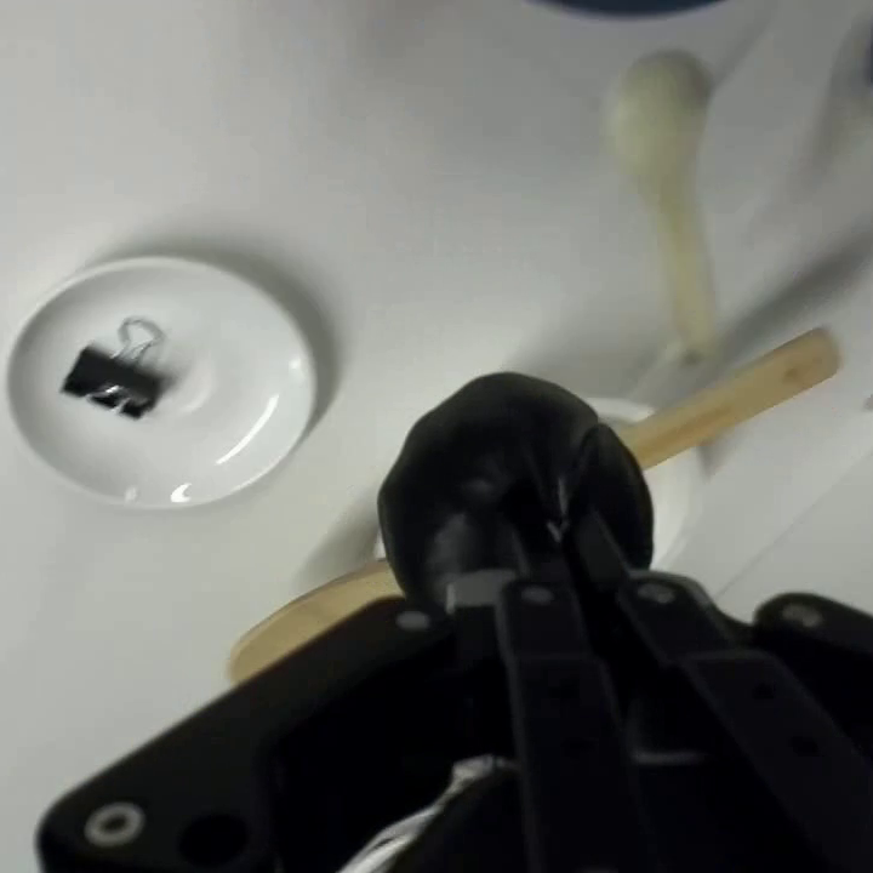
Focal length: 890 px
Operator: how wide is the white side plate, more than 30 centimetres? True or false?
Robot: false
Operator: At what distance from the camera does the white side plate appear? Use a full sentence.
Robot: The distance between the lens and the white side plate is 37.5 centimetres.
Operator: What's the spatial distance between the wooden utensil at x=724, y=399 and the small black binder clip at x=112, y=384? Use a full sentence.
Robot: Going straight from the wooden utensil to the small black binder clip covers 26.4 centimetres.
